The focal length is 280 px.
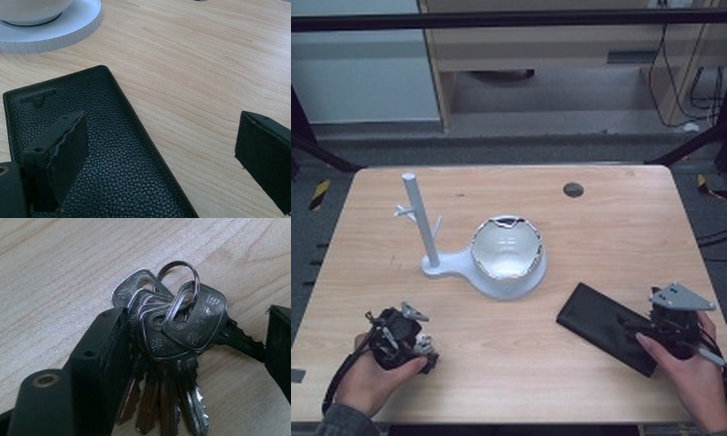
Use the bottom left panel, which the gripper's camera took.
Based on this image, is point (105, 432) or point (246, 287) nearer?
point (105, 432)

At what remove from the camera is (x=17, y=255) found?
116mm

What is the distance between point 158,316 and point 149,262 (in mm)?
32

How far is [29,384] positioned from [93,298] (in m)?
0.054

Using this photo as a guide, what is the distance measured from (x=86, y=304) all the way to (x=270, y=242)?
78mm

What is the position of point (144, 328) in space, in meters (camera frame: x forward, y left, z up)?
(0.090, 0.000, 0.000)

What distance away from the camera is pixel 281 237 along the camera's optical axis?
0.110m

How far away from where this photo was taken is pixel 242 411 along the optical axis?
0.351ft

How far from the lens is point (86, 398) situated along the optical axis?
2.79 inches

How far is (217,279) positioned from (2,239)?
0.088 meters

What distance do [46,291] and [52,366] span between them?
0.029 metres

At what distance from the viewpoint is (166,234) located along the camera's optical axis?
0.370ft

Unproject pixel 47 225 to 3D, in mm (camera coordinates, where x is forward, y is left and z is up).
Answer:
(116, 39, 41)

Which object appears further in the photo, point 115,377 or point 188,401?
point 188,401

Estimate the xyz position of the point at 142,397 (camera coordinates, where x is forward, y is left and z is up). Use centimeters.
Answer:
(9.7, 0.1, -2.4)

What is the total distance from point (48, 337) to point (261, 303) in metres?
0.085

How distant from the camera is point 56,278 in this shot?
114mm

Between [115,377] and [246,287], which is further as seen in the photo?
[246,287]

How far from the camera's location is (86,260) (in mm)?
114

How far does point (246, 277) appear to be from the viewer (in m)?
0.110

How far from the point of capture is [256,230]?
11.1cm
